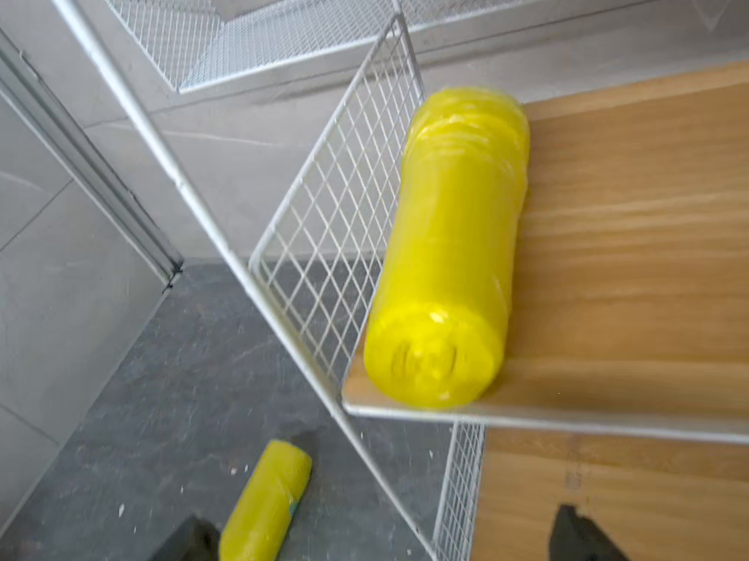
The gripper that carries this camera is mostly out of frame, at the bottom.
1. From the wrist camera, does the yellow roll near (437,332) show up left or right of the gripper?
It's right for the yellow roll near (437,332).
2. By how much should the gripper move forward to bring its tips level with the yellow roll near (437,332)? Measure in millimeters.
Roughly 65 millimeters ahead of the tips.
